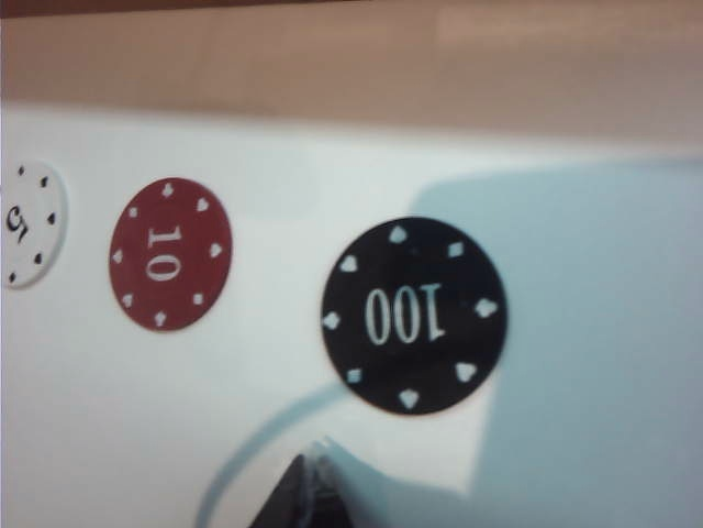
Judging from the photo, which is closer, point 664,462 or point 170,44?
point 664,462

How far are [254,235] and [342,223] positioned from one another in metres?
0.023

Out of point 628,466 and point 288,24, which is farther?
point 288,24

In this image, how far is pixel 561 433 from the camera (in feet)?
0.296

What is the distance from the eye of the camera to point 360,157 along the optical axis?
11.1cm

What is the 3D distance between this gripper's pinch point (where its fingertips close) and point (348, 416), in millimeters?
14

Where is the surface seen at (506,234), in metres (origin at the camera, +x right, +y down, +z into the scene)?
(0.029, -0.005, 0.097)

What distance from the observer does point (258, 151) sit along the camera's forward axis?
0.402 ft

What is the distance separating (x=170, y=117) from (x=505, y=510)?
12.3 cm

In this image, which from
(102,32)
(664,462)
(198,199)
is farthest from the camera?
(102,32)

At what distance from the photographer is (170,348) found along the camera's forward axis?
0.418 feet

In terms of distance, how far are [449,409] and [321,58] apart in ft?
0.274

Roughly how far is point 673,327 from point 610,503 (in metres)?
0.032

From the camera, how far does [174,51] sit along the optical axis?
13.7cm

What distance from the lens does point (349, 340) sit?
10.8 centimetres

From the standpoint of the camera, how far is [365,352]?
0.106m

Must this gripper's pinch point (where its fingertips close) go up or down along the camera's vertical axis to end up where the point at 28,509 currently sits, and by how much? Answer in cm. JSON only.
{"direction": "down", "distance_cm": 3.4}

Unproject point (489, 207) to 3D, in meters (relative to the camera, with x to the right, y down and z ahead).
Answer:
(0.026, -0.011, 0.099)

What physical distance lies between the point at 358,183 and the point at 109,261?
0.249 ft

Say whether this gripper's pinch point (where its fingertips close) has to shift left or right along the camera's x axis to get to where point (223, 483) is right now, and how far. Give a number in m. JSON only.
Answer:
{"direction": "left", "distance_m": 0.022}

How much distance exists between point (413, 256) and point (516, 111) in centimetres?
3.5

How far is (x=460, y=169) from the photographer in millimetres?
102

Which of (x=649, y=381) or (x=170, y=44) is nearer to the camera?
(x=649, y=381)

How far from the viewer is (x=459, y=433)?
0.097 metres

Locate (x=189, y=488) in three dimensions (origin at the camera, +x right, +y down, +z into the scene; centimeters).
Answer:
(-4.1, 5.4, 12.1)

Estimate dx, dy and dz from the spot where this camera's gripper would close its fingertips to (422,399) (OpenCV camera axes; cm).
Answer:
(2.2, -1.0, 0.5)

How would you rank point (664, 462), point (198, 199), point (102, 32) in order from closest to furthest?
point (664, 462) < point (198, 199) < point (102, 32)
